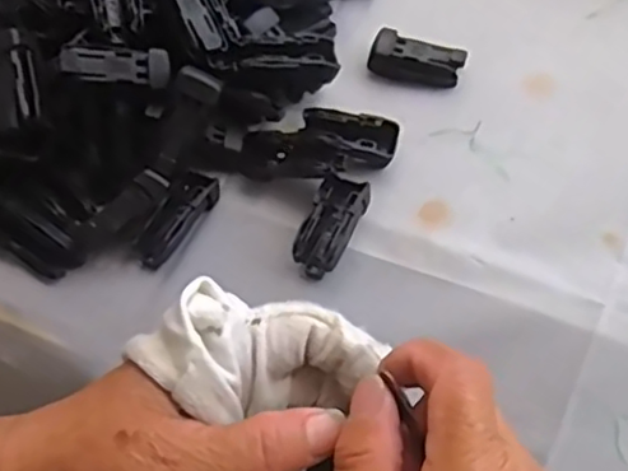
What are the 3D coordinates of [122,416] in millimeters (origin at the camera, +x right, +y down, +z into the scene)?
(-60, 58, 252)

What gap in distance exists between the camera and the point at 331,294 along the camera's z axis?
34.8 cm

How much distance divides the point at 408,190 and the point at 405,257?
0.036m

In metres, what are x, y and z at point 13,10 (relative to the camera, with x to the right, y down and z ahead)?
(-0.136, -0.102, 0.384)

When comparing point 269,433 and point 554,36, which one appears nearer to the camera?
point 269,433

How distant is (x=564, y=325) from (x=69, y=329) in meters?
0.214

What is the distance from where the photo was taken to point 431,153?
0.373m

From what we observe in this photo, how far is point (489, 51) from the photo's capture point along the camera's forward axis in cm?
40.1

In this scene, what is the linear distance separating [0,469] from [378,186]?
0.196m

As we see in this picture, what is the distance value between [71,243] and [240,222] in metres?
0.073

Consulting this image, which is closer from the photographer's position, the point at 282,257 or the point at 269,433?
the point at 269,433

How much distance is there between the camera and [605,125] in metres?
0.370

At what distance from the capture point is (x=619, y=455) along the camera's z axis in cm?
29.0

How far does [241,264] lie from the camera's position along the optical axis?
354 millimetres

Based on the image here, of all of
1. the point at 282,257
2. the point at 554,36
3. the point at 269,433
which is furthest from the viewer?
the point at 554,36

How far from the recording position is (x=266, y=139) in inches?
14.42

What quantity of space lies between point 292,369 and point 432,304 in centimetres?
8.6

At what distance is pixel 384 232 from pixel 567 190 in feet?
0.293

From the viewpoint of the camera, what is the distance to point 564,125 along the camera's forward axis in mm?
375

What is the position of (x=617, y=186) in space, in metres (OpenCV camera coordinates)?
(0.143, -0.023, 0.352)

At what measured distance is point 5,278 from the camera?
36.7cm

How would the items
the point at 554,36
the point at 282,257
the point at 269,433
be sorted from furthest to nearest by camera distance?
the point at 554,36 → the point at 282,257 → the point at 269,433

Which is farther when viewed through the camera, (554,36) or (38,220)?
(554,36)
